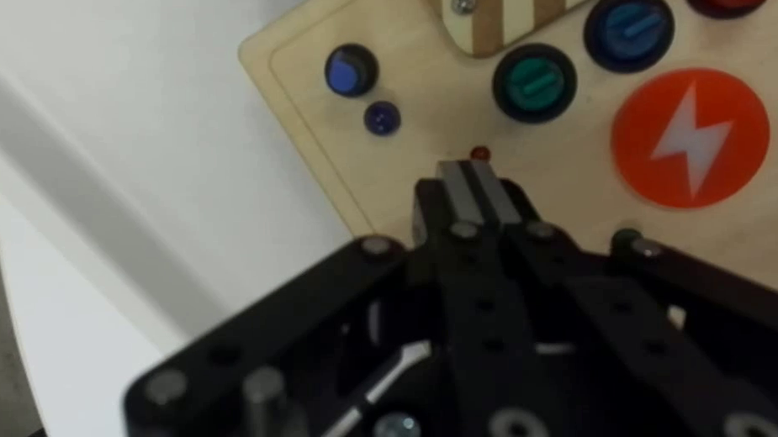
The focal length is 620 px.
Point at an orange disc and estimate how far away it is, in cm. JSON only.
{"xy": [722, 155], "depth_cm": 16.6}
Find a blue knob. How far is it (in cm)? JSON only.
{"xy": [344, 74], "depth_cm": 16.5}
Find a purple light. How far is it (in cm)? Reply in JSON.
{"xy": [383, 118], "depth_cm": 17.9}
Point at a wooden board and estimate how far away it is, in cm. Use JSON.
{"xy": [436, 84], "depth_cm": 17.6}
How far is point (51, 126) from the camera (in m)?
0.235
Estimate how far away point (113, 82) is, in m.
0.228
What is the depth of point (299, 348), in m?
0.095
